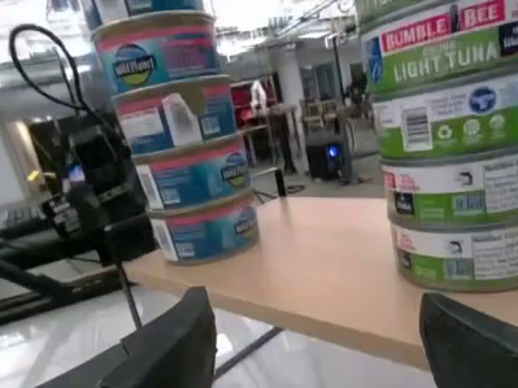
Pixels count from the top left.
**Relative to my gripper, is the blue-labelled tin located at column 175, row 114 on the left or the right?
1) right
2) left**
2)

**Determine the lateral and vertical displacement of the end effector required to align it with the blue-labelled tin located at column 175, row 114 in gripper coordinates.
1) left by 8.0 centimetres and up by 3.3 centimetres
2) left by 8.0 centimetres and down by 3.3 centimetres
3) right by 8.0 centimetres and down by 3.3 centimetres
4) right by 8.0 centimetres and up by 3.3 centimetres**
1)

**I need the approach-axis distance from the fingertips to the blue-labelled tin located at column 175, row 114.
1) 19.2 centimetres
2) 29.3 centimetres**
1)

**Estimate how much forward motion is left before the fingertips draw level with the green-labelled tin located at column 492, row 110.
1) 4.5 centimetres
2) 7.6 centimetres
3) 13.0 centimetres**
2)

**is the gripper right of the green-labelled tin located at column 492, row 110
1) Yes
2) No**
2)

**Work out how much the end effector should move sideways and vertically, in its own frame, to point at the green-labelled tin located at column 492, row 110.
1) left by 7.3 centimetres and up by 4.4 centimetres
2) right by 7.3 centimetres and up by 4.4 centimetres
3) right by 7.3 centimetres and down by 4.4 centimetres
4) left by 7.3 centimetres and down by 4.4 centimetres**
2)

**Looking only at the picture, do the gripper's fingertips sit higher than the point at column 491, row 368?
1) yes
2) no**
1)

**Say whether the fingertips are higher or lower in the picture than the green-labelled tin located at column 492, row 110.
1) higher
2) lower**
2)

